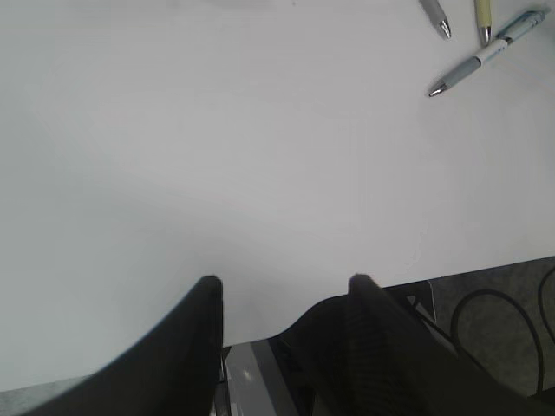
Ranking the spot at 48,191 and the spot at 481,174 by distance from the camera, which comes out farther? Answer in a sentence.
Answer: The spot at 481,174, it's more distant.
Which object has the greater depth, the spot at 246,36 or the spot at 368,321? Answer in a sentence.
Answer: The spot at 246,36, it's more distant.
What depth does the camera see the spot at 367,119 at? Answer in centimetres. Tell me briefly.
Answer: Estimated at 38.1cm.
What's the distance to the spot at 290,318 from the camera position? Answer in centimetres. Tell me briefly.
Answer: 37.5cm from the camera.
